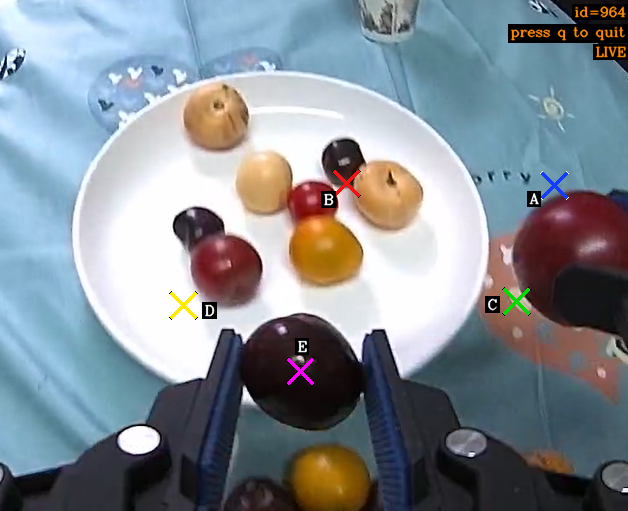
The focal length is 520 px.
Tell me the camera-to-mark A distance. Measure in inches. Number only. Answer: 14.7
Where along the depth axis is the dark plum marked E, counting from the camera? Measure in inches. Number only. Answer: 4.3
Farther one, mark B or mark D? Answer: mark B
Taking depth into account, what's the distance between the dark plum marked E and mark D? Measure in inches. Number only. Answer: 7.8
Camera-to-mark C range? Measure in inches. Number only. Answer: 12.6
